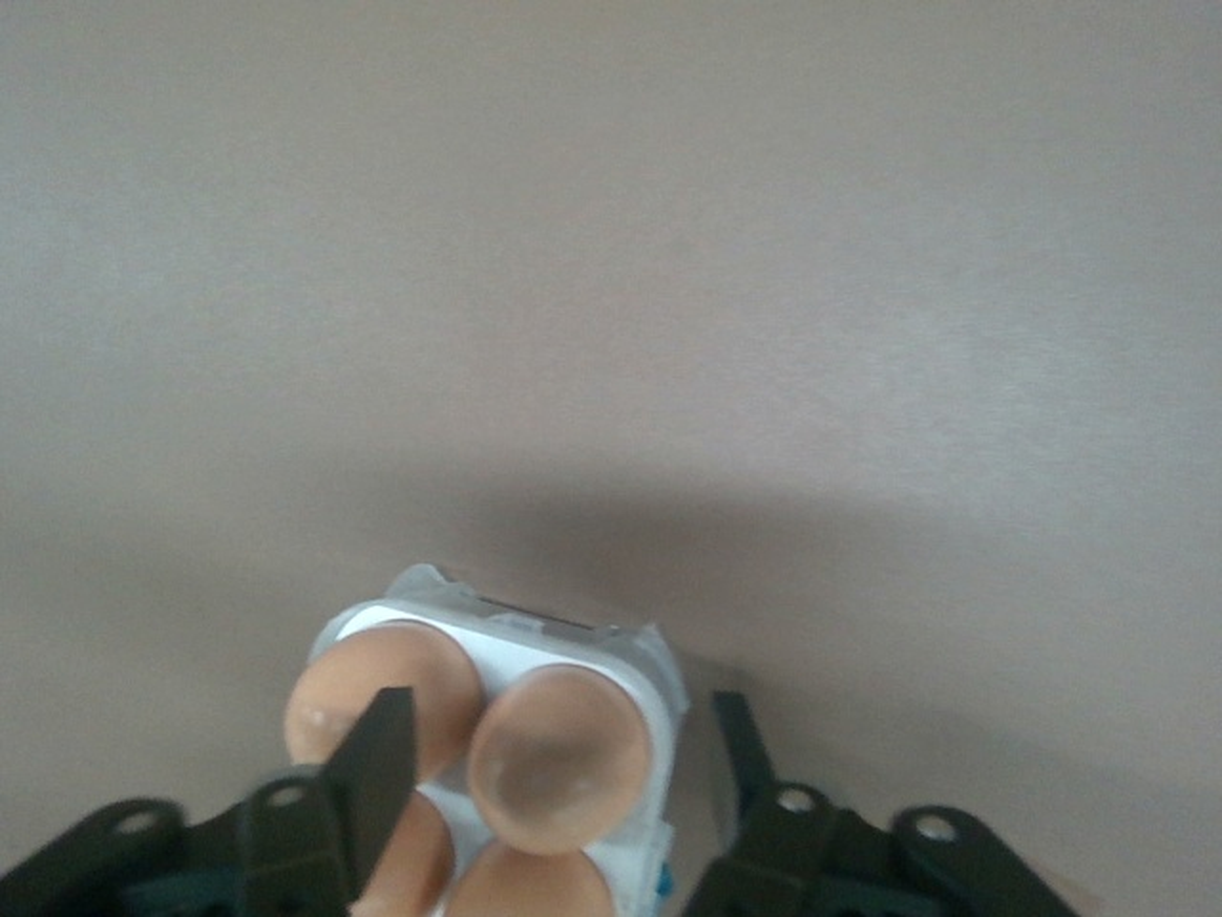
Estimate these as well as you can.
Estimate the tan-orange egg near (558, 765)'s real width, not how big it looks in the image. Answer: Roughly 0.043m.
